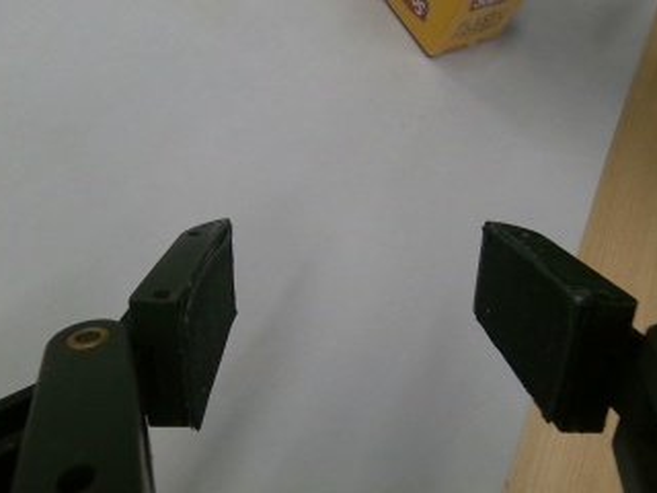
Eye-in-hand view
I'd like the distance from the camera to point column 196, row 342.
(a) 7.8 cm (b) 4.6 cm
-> (a) 7.8 cm
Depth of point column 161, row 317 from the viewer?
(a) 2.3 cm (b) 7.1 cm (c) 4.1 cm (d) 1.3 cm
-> (b) 7.1 cm
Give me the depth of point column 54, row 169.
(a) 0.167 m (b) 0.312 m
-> (a) 0.167 m
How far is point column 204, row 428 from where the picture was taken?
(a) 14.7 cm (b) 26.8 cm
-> (a) 14.7 cm
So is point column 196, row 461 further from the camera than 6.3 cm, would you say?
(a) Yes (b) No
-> (a) Yes
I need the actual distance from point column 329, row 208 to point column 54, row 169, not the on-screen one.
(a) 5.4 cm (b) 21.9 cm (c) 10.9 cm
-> (c) 10.9 cm
